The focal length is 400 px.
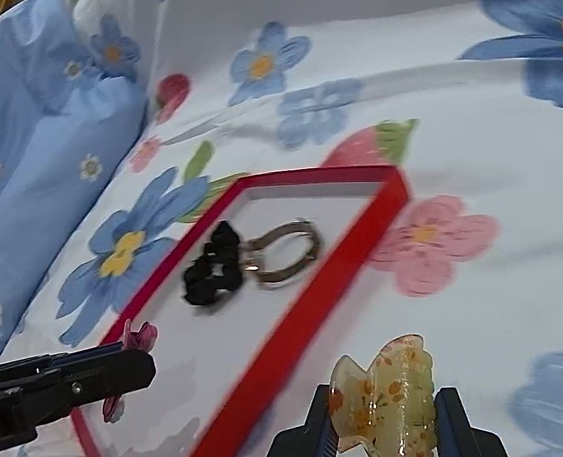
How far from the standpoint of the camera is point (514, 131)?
253 mm

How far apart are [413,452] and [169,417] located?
0.689 feet

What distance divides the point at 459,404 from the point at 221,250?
0.266m

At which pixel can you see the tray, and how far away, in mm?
(310,303), 223 mm

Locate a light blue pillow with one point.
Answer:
(17,121)

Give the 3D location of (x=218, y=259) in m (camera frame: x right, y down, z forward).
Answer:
(-0.054, 0.024, 0.336)

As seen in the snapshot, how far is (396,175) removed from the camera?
261 millimetres

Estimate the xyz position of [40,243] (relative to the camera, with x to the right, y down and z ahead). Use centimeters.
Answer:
(-44.7, 0.6, 63.9)

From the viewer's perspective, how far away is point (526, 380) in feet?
0.454

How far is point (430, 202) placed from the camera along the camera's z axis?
0.255 m

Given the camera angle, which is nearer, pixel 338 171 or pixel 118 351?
pixel 118 351

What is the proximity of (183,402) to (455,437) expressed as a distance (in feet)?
0.722

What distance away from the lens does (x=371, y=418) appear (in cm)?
10.2

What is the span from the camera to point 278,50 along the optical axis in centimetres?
52.9

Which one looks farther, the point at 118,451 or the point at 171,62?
the point at 171,62

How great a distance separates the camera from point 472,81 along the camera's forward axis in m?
0.316

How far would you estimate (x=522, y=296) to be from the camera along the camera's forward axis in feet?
0.552

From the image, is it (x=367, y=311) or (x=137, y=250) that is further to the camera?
(x=137, y=250)

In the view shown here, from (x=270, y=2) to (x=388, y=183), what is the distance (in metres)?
0.392
